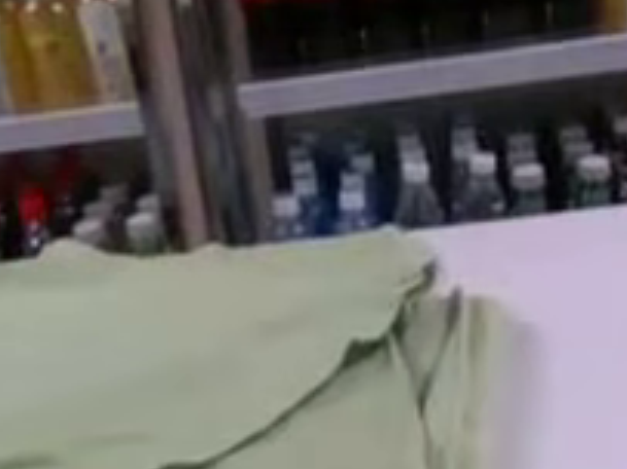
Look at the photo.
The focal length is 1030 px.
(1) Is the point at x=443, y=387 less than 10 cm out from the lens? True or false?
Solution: False.
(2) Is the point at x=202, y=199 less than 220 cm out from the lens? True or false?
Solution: True.
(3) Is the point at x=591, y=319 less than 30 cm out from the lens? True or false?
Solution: False.
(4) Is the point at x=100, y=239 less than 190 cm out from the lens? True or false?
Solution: True.
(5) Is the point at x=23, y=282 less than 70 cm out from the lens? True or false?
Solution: True.
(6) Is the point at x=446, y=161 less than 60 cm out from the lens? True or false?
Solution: False.
